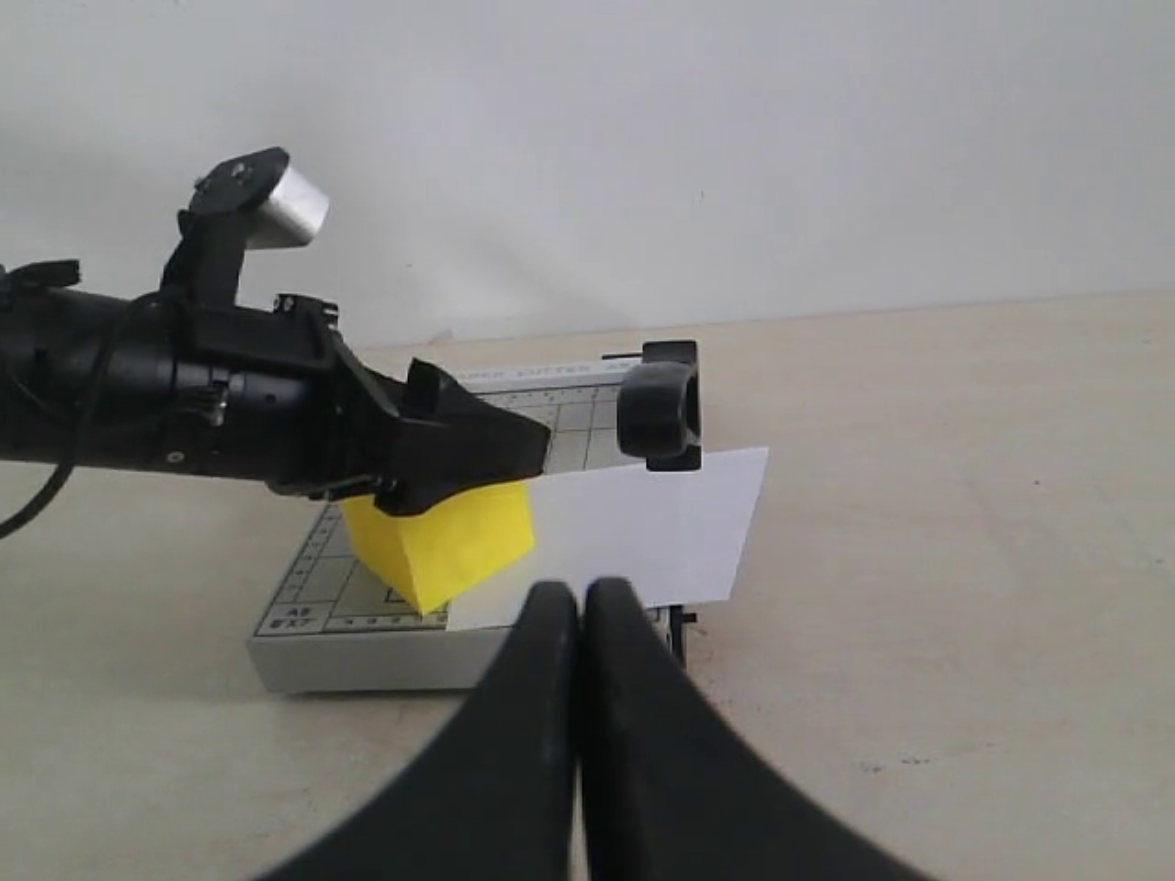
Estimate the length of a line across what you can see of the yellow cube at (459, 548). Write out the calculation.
Actual span ≈ 8.2 cm
Edges: (358, 558), (533, 541)
Apparent span = sqrt((533 - 358)^2 + (558 - 541)^2) = 176 px
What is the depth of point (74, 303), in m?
0.28
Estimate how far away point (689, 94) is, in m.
0.60
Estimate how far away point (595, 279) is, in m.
0.68
